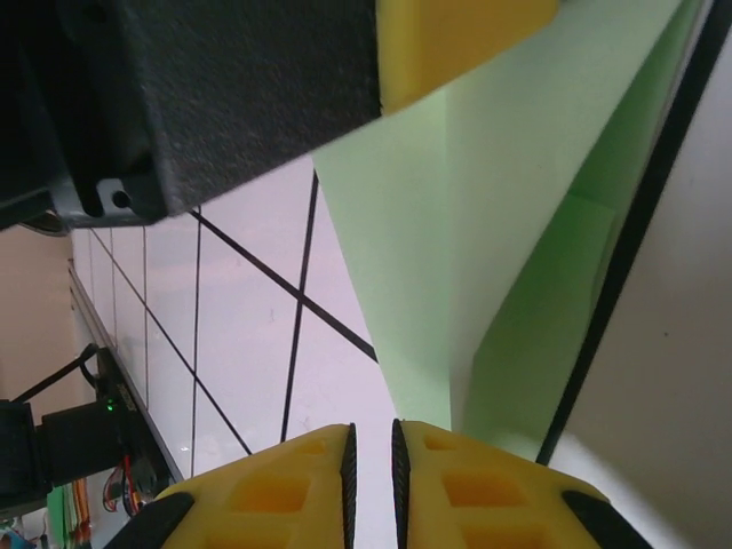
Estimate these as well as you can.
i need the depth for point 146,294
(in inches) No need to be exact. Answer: That's 13 inches.
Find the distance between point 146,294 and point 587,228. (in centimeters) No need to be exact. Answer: Just about 32 centimeters.
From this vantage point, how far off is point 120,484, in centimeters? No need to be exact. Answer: The depth is 39 centimeters.
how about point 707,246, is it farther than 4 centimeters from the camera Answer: yes
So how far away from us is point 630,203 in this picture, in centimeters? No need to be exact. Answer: Depth: 8 centimeters.
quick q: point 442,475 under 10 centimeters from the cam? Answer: yes
